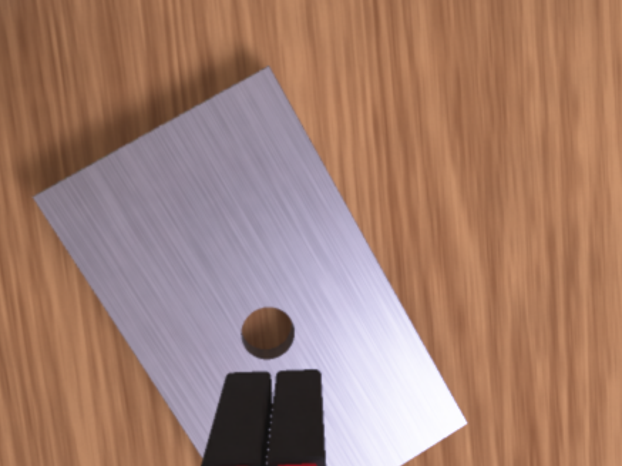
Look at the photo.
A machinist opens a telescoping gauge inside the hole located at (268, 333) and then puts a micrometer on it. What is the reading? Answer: 0.8 inches
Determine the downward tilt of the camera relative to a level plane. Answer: 80°
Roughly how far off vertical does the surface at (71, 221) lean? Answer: 90°
